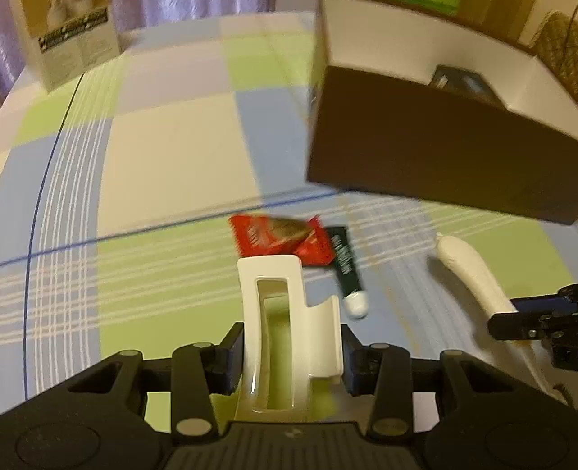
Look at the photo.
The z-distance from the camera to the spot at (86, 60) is 14.7 inches.
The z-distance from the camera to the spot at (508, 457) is 1.6 inches.
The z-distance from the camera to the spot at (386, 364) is 3.5 inches.
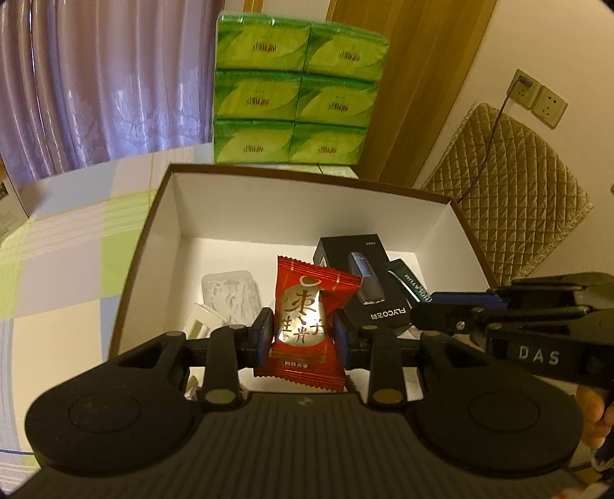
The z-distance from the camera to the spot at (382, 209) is 13.4 inches.
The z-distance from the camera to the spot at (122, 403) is 1.9 inches.
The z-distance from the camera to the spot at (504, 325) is 4.3 inches.
